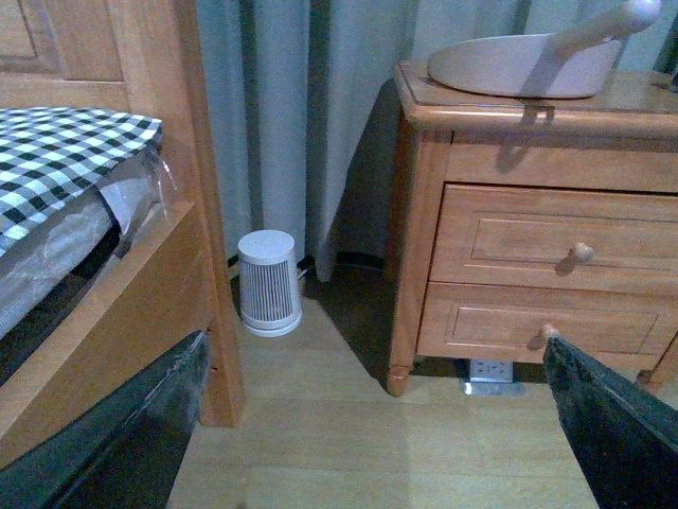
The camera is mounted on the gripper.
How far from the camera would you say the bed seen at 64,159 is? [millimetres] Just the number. 313
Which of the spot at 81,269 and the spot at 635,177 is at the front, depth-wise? spot at 81,269
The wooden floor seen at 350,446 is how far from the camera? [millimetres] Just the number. 684
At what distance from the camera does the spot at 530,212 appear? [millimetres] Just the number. 533
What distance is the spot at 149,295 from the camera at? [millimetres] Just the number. 360
